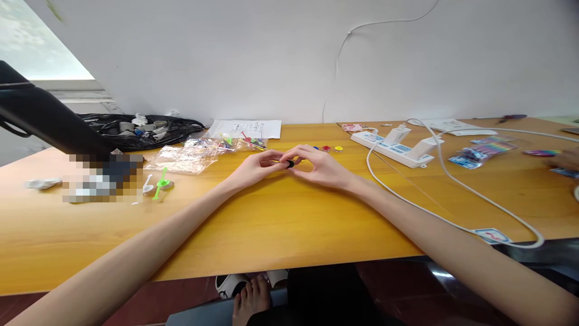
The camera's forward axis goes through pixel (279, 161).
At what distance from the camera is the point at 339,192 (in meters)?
0.288

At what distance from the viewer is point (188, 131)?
480mm

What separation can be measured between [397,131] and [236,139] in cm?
46.8

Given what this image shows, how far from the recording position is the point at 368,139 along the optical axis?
0.453 m

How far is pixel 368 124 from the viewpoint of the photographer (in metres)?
0.644

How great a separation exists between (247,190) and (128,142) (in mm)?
433

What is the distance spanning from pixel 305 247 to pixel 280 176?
0.577 feet

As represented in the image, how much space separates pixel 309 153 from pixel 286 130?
365mm

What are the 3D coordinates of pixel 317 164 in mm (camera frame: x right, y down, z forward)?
(68, 7, 256)

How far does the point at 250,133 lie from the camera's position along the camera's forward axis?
51.7 cm

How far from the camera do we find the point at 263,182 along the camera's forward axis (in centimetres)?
31.8

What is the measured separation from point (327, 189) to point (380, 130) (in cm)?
52.5

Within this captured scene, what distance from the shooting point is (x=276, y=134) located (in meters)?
0.514

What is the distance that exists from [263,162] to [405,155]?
0.372 m

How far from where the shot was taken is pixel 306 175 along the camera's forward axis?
0.281 meters

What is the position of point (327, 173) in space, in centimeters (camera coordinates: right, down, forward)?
(8.7, 3.0, 25.8)

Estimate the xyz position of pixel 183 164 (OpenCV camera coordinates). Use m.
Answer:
(-0.249, 0.012, 0.369)

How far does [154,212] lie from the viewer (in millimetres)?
258
